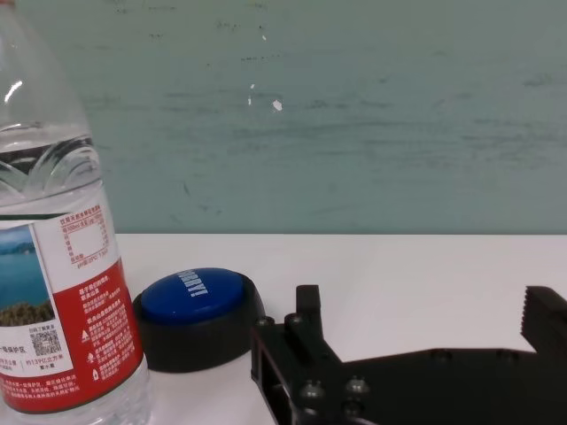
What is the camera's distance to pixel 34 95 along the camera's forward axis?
0.21m

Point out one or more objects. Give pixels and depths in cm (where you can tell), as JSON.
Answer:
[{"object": "blue button", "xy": [193, 305], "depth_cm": 31.7}, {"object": "water bottle", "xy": [53, 266]}]

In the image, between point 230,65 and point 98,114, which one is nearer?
point 230,65

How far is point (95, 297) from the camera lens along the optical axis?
0.23m

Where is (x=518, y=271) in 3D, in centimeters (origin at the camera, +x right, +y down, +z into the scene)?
(16.8, 3.8, 40.0)

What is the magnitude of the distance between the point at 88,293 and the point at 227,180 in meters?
0.30

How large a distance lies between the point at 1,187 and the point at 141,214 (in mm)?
366

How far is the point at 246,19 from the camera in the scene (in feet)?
1.53

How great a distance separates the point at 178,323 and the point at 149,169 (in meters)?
0.27

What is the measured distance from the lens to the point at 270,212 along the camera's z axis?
523mm

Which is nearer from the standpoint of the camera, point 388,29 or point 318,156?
point 388,29

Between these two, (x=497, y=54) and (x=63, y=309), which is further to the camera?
(x=497, y=54)

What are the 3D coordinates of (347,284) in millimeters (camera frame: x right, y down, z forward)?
(43, 49, 407)

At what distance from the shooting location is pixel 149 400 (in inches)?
10.86

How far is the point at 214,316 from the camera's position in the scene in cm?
31.6

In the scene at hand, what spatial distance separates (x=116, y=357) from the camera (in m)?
0.24

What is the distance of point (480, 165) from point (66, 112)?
1.125ft

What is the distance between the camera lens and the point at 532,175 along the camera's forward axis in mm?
447
